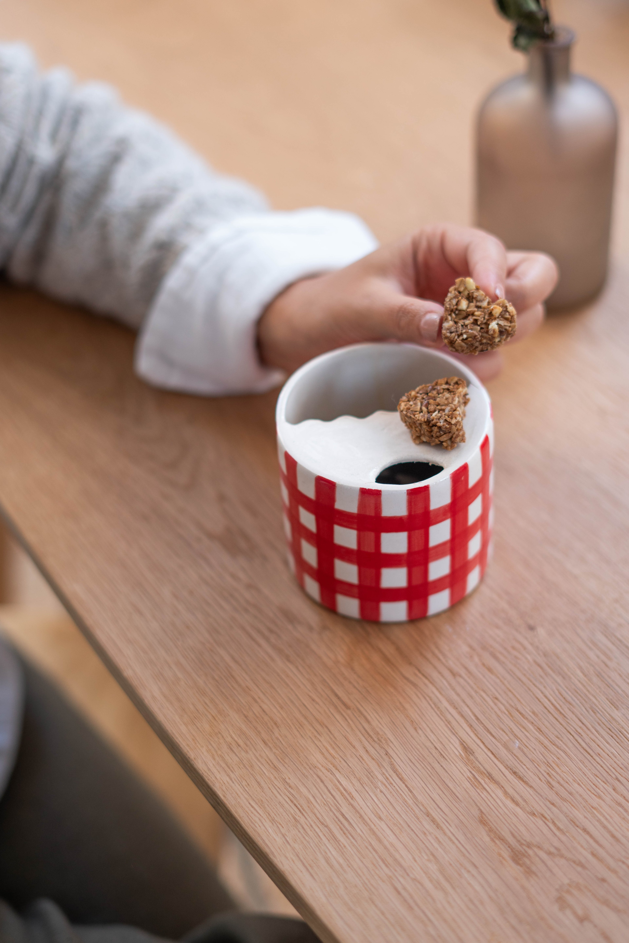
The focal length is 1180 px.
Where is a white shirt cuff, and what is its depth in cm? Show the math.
Pixel: (238, 297)
Edge pixels: (147, 380), (332, 210)
Size in pixels = √((332 − 147)² + (380 − 210)²) = 251 px
True size ≈ 12.4 cm
Distance = focal length × true size / size in pixels = 1180 × 12.4 / 251 = 58.3 cm
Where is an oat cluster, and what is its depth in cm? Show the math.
Pixel: (475, 320)
Edge pixels: (445, 301), (508, 339)
Size in pixels = √((508 − 445)² + (339 − 301)²) = 74 px
True size ≈ 2.7 cm
Distance = focal length × true size / size in pixels = 1180 × 2.7 / 74 = 43.1 cm
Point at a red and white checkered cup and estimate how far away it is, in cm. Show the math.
Pixel: (374, 517)
Edge pixels: (356, 345), (406, 619)
Size in pixels = √((406 − 356)² + (619 − 345)²) = 279 px
True size ≈ 10.8 cm
Distance = focal length × true size / size in pixels = 1180 × 10.8 / 279 = 45.7 cm
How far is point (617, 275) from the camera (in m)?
0.630
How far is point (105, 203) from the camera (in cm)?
61.7
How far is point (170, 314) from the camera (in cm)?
59.3
